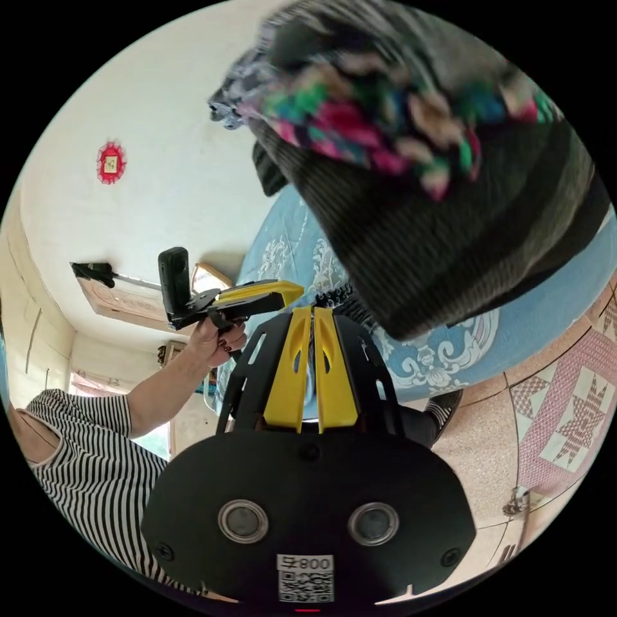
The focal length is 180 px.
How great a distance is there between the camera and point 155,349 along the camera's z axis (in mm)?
2747

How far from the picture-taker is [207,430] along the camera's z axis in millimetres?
2866

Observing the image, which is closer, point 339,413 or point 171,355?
point 339,413

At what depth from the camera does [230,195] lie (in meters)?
0.915

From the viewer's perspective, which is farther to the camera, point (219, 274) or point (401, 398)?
point (219, 274)

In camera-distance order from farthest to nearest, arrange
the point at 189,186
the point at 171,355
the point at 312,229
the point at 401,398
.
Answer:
the point at 171,355
the point at 189,186
the point at 312,229
the point at 401,398

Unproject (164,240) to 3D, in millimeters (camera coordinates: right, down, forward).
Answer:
(-1136, -575, 1056)

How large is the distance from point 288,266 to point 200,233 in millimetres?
950

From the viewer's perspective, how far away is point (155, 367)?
2.724 meters

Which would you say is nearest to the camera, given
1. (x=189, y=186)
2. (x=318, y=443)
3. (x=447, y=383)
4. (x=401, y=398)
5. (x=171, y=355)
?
(x=318, y=443)

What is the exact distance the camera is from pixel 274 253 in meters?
0.820

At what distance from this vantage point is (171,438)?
2.335 meters

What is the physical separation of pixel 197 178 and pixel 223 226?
385 millimetres

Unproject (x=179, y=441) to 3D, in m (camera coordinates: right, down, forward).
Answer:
(-2.557, 2.474, 2.404)

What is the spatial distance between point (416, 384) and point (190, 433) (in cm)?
415.7

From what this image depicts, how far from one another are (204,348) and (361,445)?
10.54 inches

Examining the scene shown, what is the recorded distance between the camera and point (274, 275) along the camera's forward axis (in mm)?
759

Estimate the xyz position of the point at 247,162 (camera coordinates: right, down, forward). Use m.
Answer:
(-0.354, -0.847, 0.758)

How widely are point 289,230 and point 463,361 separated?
2.458ft

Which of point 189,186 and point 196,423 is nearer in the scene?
point 189,186

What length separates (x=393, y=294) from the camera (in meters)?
0.050

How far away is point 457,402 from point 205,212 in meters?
1.751

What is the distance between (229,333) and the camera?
0.252 meters
